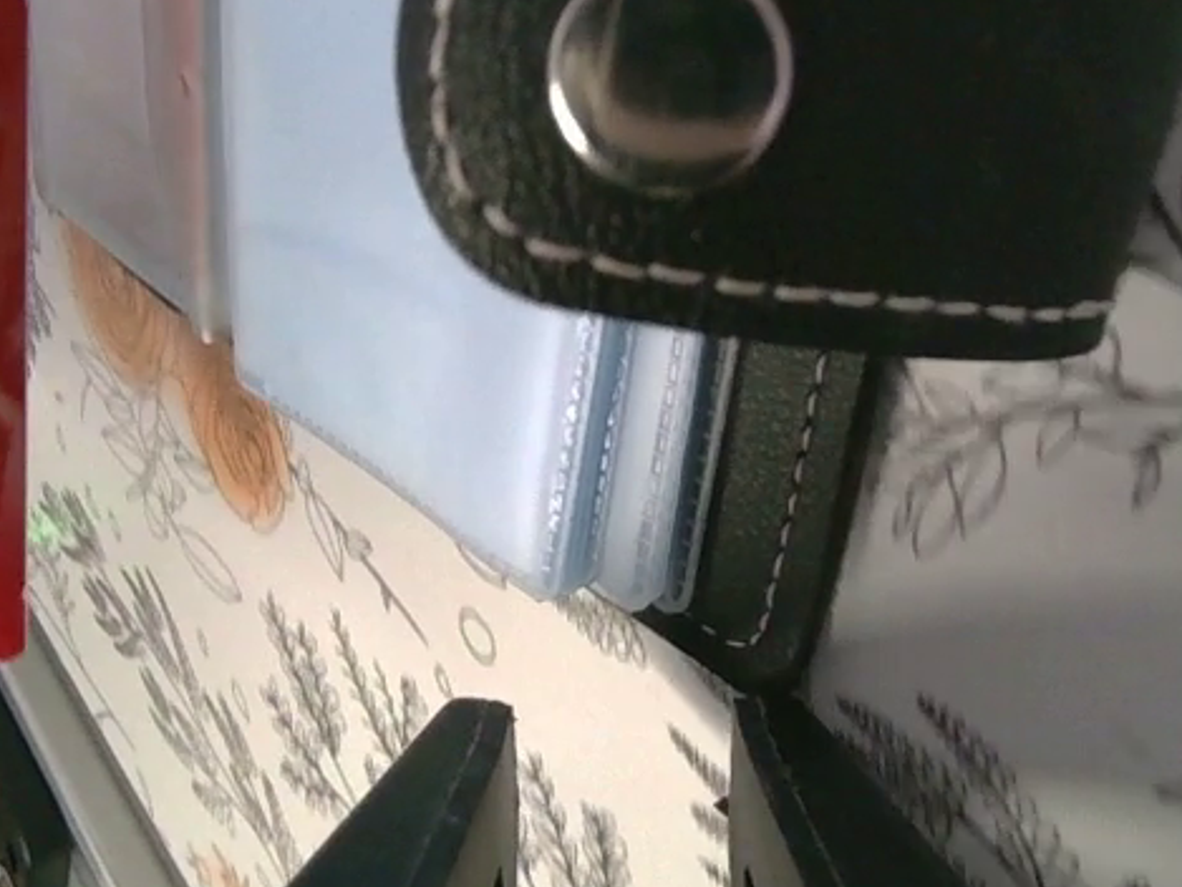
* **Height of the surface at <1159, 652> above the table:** 0.0in
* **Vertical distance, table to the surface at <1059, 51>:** 0.7in
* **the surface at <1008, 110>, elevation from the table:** 0.7in
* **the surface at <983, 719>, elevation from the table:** 0.0in
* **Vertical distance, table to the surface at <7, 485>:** 1.3in
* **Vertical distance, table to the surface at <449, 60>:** 1.5in
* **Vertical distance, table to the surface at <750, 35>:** 1.1in
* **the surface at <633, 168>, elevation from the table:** 1.3in
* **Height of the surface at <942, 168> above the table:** 0.8in
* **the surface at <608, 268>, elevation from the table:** 1.3in
